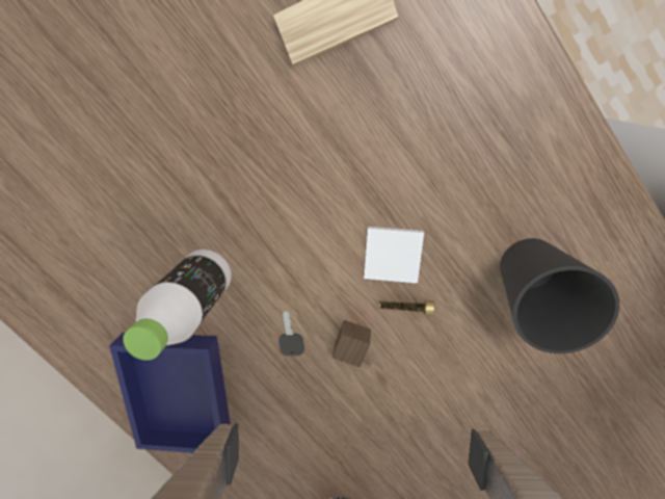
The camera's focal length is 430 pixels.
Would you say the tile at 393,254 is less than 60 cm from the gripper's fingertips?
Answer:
yes
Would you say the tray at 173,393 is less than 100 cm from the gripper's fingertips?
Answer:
yes
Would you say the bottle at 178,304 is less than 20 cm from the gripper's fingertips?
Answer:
no
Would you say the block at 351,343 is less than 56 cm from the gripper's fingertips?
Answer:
yes
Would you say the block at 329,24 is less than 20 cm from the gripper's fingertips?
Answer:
no
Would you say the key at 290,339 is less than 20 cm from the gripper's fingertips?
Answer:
no
